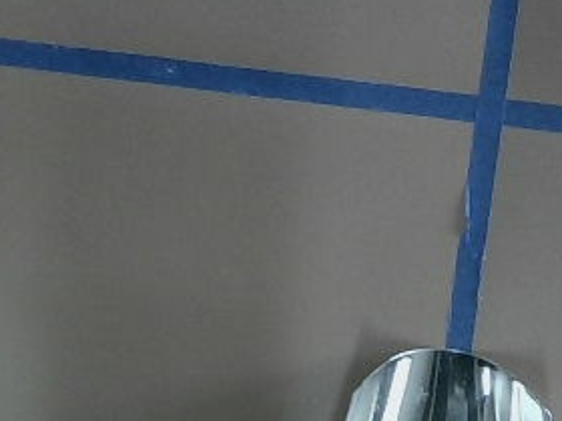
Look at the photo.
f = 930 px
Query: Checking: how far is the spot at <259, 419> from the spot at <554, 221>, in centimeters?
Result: 13.2 centimeters
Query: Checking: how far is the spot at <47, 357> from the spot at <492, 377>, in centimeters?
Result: 16.6 centimeters
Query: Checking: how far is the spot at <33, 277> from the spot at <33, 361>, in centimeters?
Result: 3.2 centimeters
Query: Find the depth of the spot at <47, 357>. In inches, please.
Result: 14.1 inches
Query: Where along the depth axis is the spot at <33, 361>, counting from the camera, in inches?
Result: 14.1 inches
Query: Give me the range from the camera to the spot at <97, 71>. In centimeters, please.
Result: 35.0 centimeters
